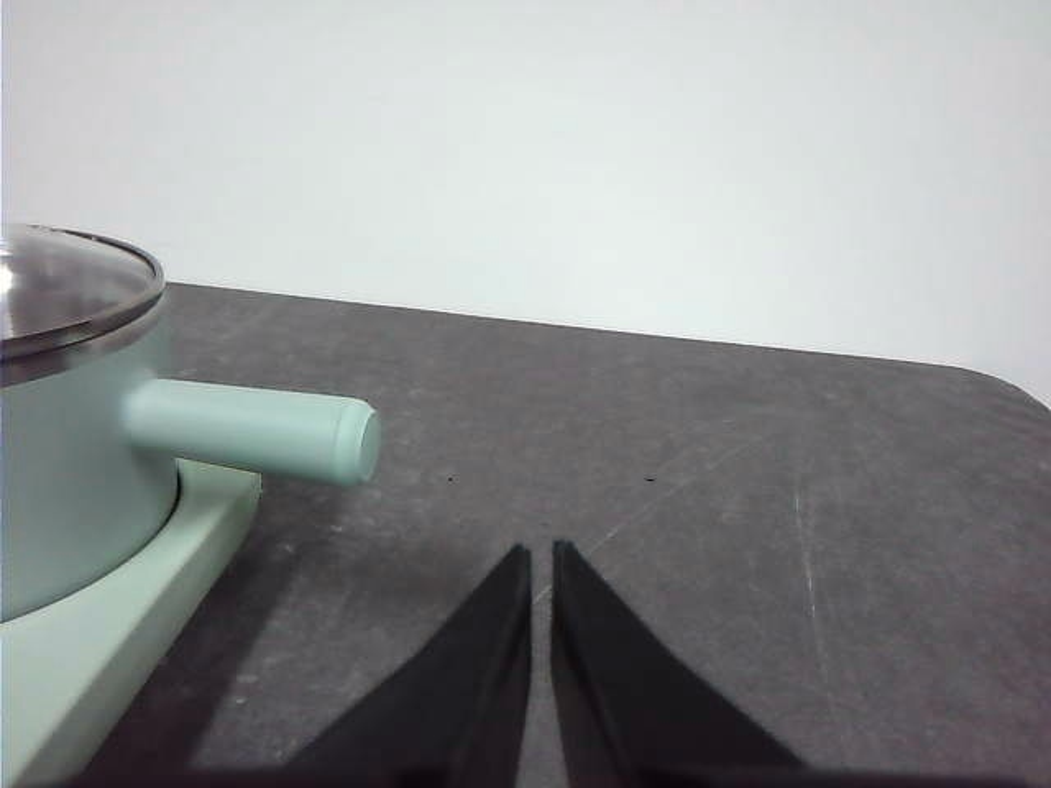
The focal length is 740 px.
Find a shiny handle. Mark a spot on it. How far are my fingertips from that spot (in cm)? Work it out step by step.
Where the fingertips would meet: pixel (544, 569), depth ≈ 12.3 cm
Shiny handle: pixel (312, 435), depth ≈ 24.7 cm
Forward = object depth - fingertip depth = 24.7 - 12.3 = 12.4 cm
Right of the fingertips ≈ -7.6 cm
Down from the fingertips ≈ -1.5 cm
Distance = √(forward² + right² + down²) = √(12.4² + (-7.6)² + (-1.5)²) = 14.6 cm
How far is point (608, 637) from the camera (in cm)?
8.9
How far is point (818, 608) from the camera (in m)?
0.38
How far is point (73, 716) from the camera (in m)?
0.21
